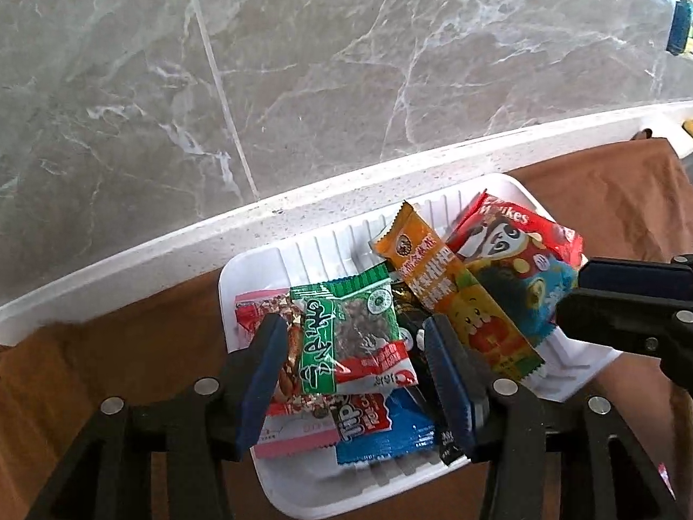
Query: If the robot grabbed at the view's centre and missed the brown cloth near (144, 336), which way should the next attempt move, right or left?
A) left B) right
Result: A
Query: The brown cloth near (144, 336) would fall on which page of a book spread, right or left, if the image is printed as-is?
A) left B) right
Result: A
